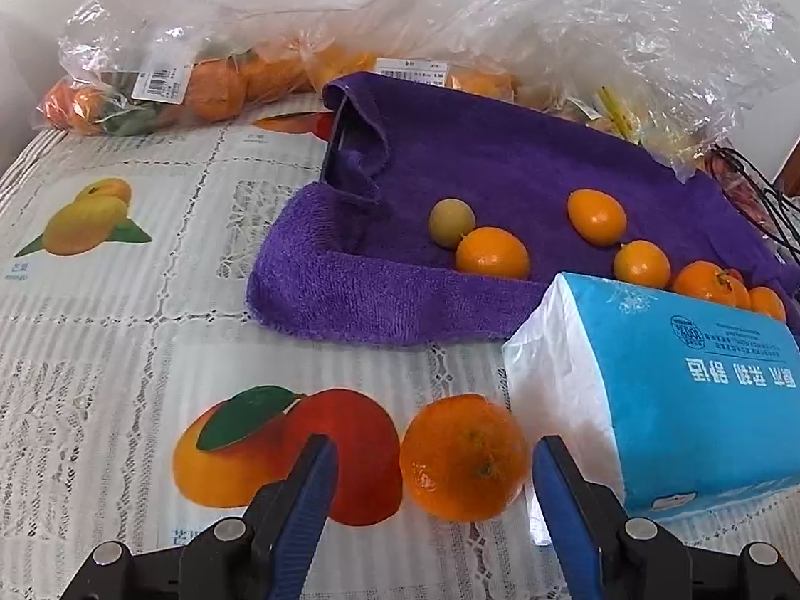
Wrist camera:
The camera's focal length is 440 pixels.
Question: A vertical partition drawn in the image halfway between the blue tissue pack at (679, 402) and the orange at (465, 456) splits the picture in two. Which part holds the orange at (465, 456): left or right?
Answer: Left

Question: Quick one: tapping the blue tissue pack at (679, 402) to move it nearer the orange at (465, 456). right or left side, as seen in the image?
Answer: Right

